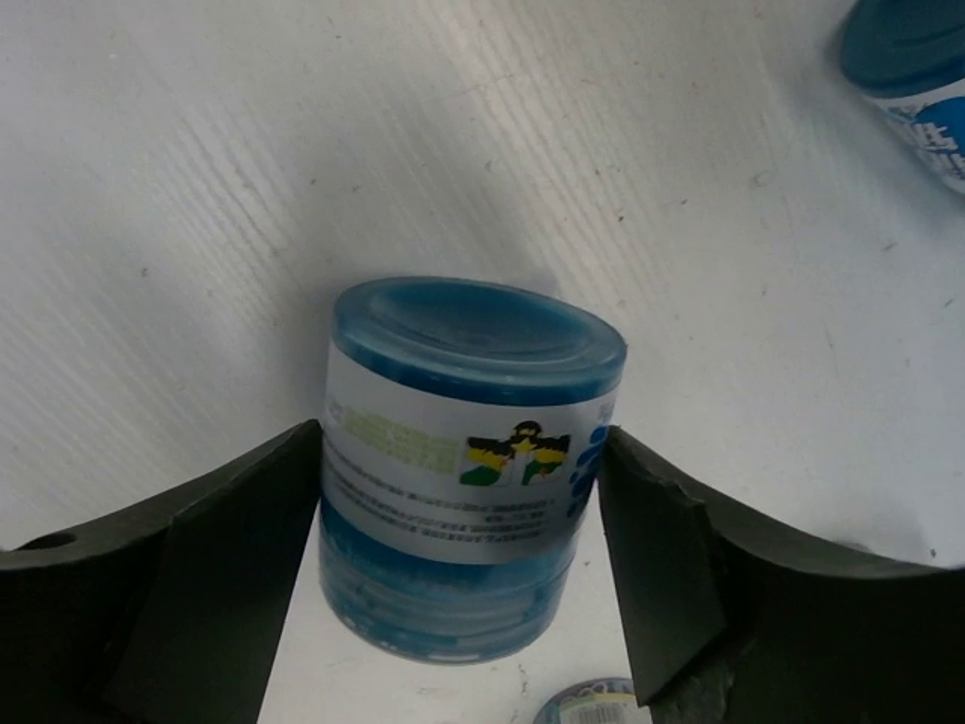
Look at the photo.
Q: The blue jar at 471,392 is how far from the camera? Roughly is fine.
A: 0.10 m
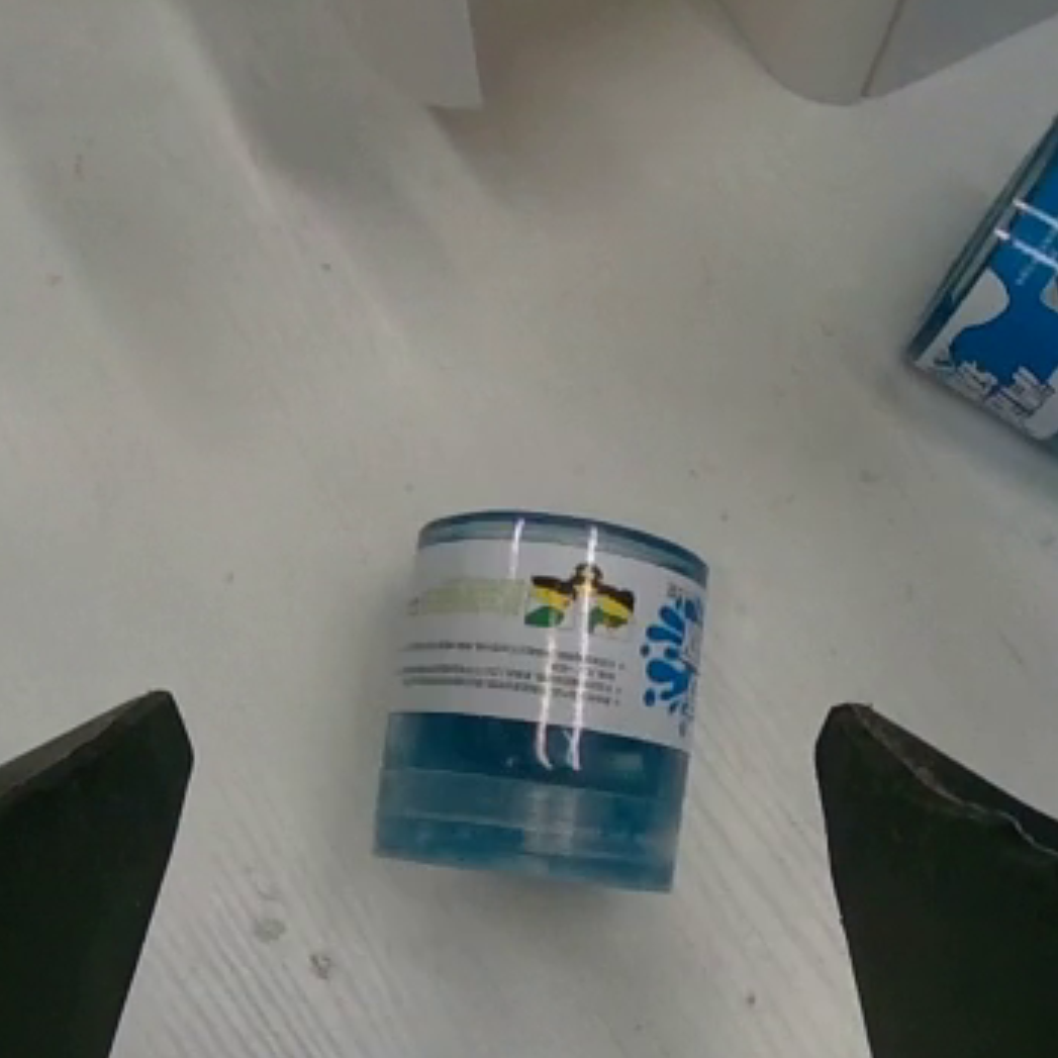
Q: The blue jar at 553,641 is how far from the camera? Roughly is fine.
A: 0.23 m
